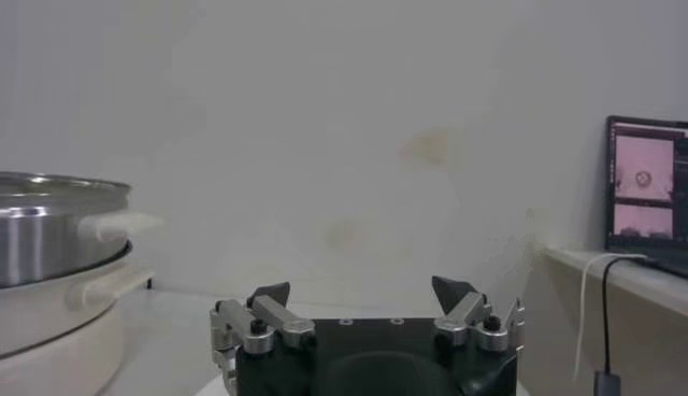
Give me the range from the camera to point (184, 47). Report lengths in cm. Point (184, 47) sits about 65.8 centimetres away.
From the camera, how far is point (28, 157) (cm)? 66.2 centimetres.
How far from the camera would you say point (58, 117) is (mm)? Maybe 658 millimetres.
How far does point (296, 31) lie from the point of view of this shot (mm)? Looks like 667 millimetres.
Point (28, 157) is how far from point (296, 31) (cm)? Close to 55.9 centimetres.
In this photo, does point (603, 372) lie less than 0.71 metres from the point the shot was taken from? Yes
